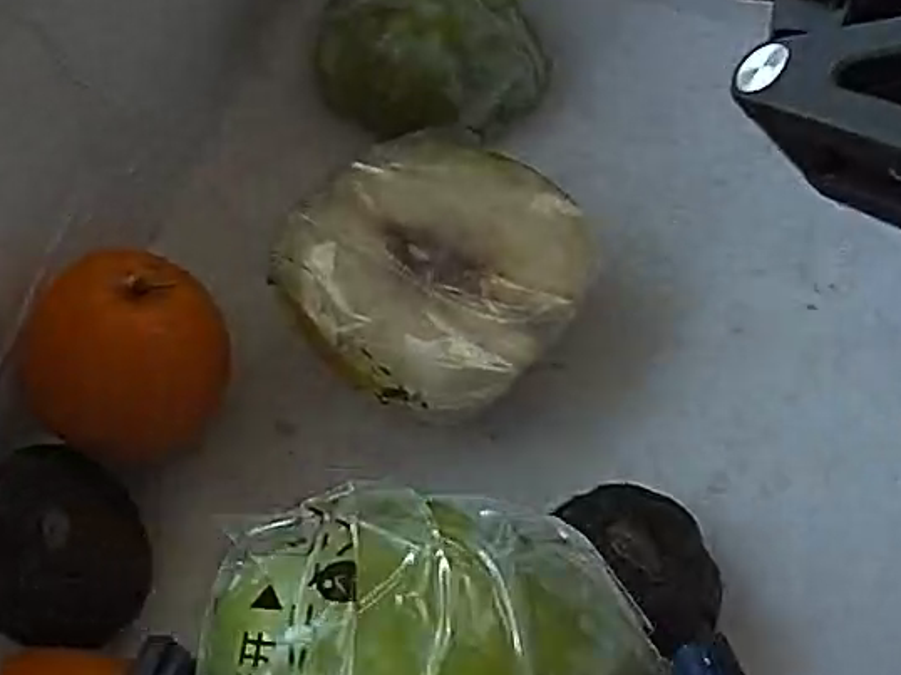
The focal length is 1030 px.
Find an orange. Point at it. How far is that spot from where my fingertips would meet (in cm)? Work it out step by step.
Where the fingertips would meet: pixel (435, 673), depth ~ 13.1 cm
Orange: pixel (119, 339), depth ~ 19.2 cm
Ahead = object depth - fingertip depth = 19.2 - 13.1 = 6.1 cm
Right of the fingertips ~ -6.1 cm
Down from the fingertips ~ -4.7 cm
Distance = sqrt(ahead**2 + right**2 + down**2) = sqrt(6.1**2 + (-6.1)**2 + (-4.7)**2) = 9.8 cm
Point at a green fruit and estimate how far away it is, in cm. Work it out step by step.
Location: (427, 44)
Edge pixels: (314, 49), (539, 40)
Size in pixels = sqrt((539 - 314)**2 + (49 - 40)**2) = 225 px
True size ~ 5.5 cm
Depth = focal length * true size / size in pixels = 1030 * 5.5 / 225 = 25.2 cm
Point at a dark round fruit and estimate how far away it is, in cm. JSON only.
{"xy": [46, 535], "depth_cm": 18.8}
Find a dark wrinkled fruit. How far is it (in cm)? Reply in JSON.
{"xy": [650, 543], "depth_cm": 18.8}
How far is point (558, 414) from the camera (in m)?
0.222
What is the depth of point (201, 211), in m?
0.248
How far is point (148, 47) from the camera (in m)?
0.219
